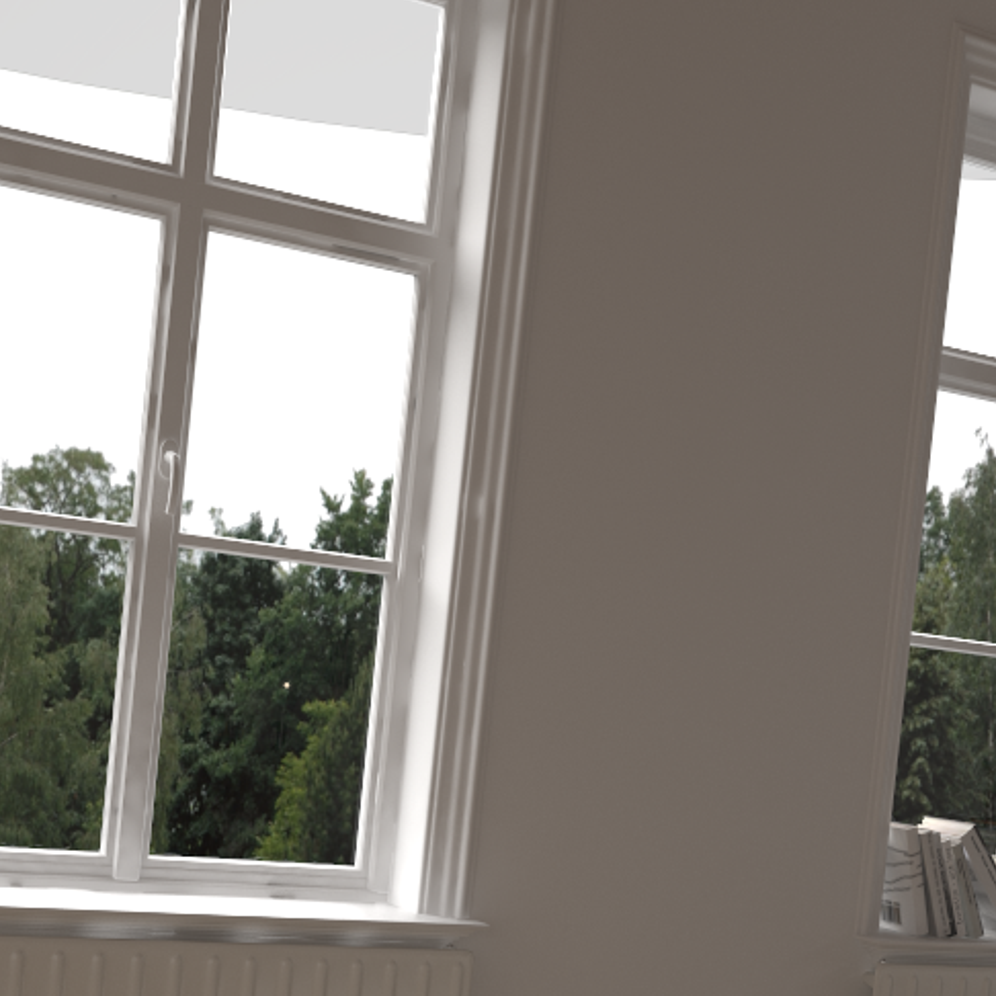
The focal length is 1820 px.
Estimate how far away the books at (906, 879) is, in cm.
402.2
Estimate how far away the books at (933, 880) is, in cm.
403.3
